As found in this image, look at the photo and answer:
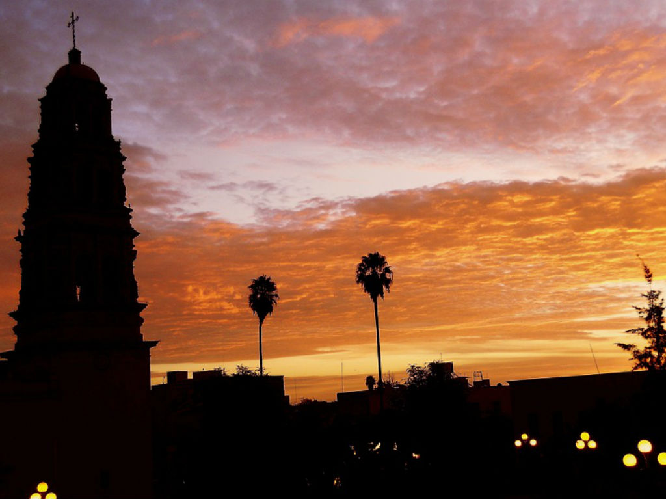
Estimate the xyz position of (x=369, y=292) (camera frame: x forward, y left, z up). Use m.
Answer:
(76.50, -3.89, -4.63)

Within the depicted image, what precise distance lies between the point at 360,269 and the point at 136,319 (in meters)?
38.4

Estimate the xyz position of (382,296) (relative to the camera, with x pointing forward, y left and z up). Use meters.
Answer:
(76.38, -5.28, -5.04)

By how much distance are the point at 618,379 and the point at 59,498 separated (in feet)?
134

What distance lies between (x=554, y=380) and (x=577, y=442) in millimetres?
24949

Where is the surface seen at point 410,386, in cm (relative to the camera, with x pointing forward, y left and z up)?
(6297, -684, -1218)

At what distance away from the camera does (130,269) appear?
42125mm

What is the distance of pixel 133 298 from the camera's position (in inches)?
1649

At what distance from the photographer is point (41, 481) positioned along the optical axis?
1453 inches

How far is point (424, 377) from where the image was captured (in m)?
68.1

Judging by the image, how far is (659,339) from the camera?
2208 inches

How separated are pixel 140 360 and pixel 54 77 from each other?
17681mm

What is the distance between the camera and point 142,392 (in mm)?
41500

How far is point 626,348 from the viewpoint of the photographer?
5753 centimetres

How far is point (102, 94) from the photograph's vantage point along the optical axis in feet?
141

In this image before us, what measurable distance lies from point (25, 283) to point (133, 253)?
20.9 feet

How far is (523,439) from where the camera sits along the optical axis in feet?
149
